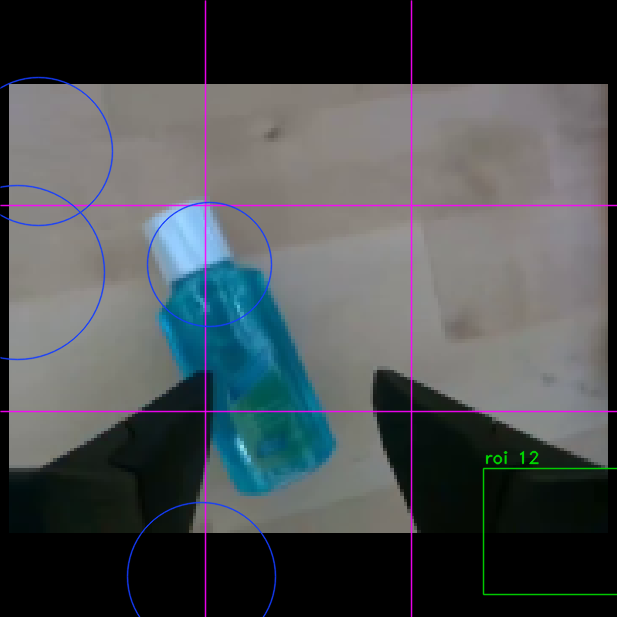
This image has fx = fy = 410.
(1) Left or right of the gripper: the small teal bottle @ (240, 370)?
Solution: left
